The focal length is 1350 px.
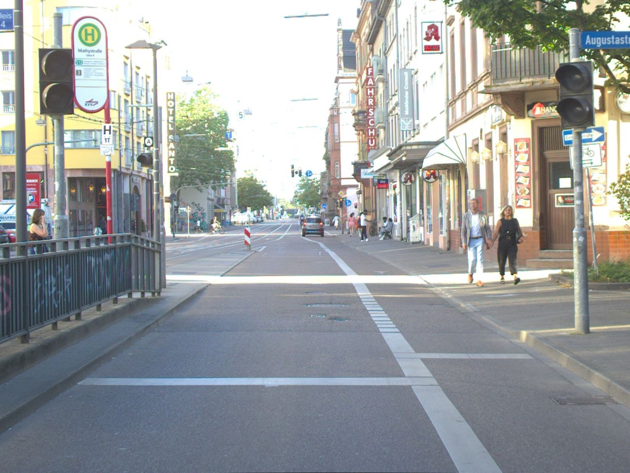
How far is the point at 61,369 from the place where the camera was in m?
12.0

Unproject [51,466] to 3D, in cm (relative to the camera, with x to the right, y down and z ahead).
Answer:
(-154, 133, 791)

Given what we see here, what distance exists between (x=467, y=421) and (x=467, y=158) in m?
32.3

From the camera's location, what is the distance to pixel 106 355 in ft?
43.3

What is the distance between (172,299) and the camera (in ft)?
71.8

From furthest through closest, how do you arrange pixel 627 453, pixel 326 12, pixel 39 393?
pixel 326 12
pixel 39 393
pixel 627 453

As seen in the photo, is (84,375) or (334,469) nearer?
(334,469)

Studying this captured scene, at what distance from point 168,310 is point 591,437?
1080cm

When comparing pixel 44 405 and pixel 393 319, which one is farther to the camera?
pixel 393 319

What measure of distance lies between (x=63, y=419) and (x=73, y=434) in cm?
67

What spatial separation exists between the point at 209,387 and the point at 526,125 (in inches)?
855

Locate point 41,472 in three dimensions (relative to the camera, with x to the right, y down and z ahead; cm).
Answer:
(-157, 135, 778)

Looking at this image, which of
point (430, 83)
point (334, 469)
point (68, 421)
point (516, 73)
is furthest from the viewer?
point (430, 83)

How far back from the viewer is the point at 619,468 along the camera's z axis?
788cm

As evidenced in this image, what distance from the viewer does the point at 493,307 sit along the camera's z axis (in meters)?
21.5

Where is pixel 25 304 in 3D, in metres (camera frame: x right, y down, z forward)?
(-2.67, 0.62, 12.45)

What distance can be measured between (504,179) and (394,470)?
29.4m

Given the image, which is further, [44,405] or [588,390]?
[588,390]

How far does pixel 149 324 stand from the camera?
54.9 ft

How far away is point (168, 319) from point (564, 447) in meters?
10.2

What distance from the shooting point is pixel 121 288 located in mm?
17899

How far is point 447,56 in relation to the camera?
50440mm

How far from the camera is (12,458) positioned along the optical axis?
8.20m
